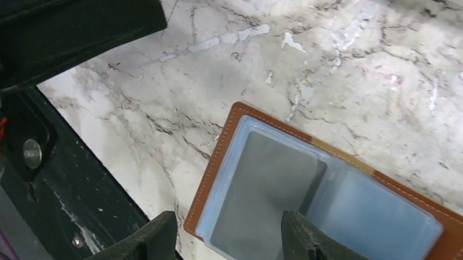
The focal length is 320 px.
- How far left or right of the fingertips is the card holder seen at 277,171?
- 3 cm right
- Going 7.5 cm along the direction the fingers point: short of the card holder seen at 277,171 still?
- nope
